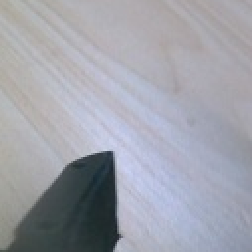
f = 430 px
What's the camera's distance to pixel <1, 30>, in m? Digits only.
0.188
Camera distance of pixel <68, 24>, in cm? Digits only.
18.5
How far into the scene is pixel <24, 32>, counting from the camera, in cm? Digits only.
18.6
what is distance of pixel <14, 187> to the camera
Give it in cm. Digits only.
14.6
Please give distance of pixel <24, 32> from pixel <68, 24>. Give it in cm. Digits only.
1.8
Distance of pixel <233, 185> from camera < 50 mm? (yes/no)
No
